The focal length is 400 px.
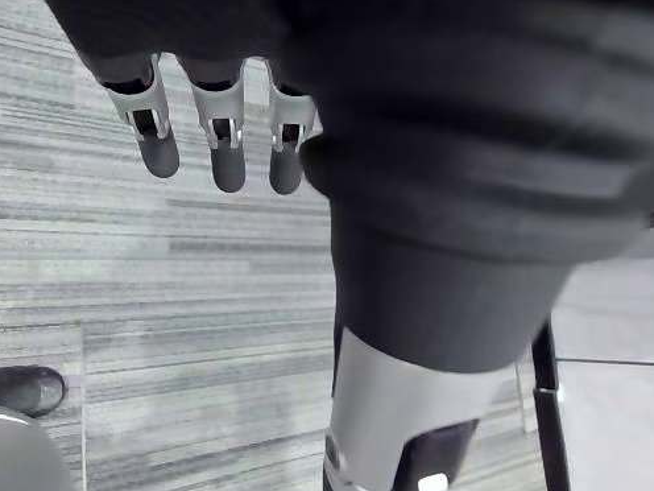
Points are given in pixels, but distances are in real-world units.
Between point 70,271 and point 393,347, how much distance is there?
2.056ft

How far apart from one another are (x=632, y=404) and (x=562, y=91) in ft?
3.69

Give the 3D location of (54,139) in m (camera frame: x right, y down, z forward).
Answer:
(-0.412, -0.160, 0.578)

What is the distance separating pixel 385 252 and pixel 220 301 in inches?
25.53

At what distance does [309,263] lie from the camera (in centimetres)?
77.9

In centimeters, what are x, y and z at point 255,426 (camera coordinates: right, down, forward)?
(-12.2, 30.6, 67.0)

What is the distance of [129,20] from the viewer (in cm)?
7.2

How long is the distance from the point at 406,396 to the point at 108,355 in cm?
61.7

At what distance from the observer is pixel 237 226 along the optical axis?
713 millimetres

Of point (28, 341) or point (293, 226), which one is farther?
point (293, 226)

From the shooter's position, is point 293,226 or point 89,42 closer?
point 89,42

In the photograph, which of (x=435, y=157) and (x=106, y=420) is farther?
(x=106, y=420)

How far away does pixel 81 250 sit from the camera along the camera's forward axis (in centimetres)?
57.4

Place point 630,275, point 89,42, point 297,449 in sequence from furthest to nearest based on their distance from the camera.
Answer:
point 630,275
point 297,449
point 89,42

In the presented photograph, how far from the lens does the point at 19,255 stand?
0.53 m

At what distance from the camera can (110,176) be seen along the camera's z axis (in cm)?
61.2

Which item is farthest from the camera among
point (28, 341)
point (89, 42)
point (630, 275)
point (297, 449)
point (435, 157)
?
point (630, 275)

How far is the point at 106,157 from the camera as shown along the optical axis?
2.007 feet

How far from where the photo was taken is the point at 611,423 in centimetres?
93.9

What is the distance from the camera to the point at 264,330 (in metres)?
0.71

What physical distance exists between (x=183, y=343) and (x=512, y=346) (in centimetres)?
63.4

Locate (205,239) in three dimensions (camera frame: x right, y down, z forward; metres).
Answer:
(-0.211, -0.010, 0.677)
